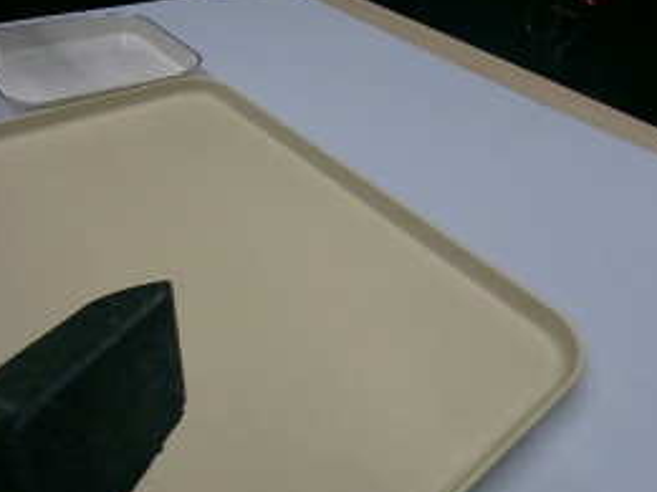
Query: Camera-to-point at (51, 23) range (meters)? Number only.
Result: 0.537
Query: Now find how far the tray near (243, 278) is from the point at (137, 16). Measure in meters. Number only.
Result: 0.377
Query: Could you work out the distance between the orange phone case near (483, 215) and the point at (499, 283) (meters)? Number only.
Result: Not in frame.
